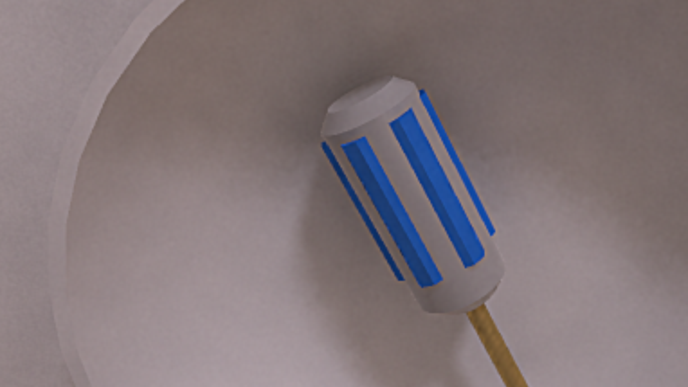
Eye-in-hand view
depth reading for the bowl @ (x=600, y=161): 5.6in
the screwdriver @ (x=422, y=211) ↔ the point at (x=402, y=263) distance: 0.5in
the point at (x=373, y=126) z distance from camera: 4.8in
